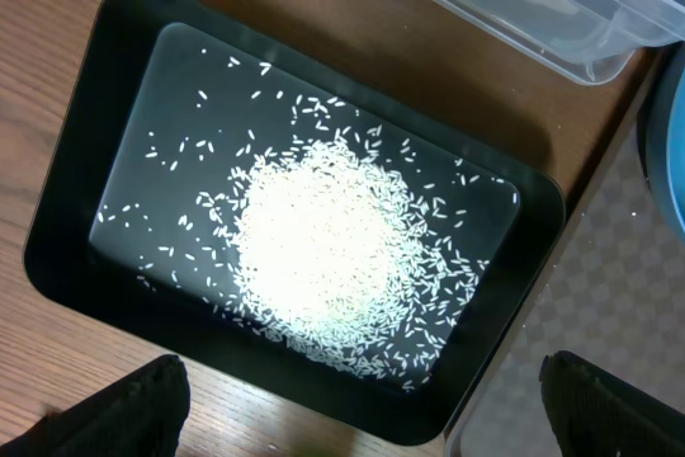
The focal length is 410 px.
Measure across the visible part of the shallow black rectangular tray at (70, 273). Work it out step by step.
Physical size ~ 27.6 cm
Opposite edges: (63, 125), (512, 315)
Size in the image = sqrt((512 - 63)**2 + (315 - 125)**2) = 488 px
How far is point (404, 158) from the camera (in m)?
0.257
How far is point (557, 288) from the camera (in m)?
0.275
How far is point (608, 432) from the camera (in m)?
0.072
